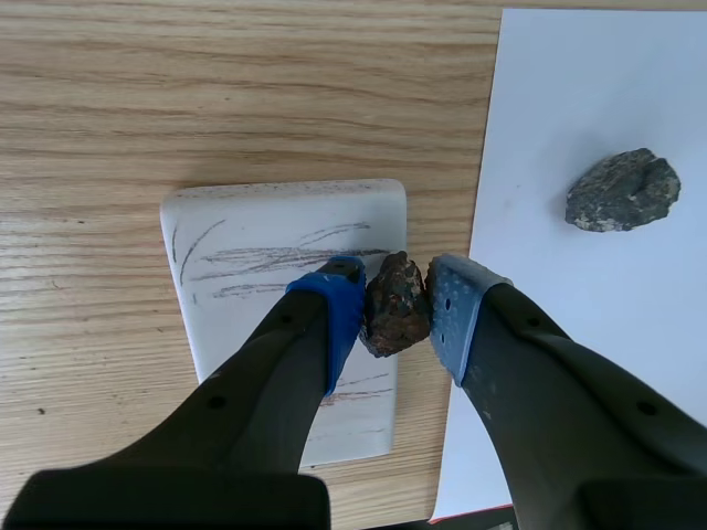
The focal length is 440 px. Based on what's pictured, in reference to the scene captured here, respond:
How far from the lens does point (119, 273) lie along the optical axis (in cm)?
12.4

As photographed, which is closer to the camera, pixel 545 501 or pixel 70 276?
pixel 545 501

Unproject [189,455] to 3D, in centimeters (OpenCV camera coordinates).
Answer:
(-2.5, 2.7, 6.4)

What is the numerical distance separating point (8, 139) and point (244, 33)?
63mm

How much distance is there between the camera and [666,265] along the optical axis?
15.5 cm

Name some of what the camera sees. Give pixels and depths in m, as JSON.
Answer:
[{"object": "dark brown mineral", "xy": [394, 304], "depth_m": 0.126}, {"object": "white streak plate", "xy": [238, 277], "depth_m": 0.115}]

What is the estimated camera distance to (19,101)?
10.0 centimetres

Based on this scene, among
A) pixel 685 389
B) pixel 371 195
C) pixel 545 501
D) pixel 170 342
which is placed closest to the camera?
pixel 545 501

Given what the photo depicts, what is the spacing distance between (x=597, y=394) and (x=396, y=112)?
0.082 meters

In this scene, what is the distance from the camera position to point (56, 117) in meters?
0.103

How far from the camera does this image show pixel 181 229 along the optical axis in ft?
0.351

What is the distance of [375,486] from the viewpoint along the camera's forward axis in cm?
19.0

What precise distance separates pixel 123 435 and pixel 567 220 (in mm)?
166

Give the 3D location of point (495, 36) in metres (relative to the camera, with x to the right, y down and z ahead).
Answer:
(0.035, -0.060, 0.110)

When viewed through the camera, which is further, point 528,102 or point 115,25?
point 528,102

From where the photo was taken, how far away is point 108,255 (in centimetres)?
12.1

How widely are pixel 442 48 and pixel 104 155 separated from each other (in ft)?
0.294

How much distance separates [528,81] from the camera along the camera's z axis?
0.116m
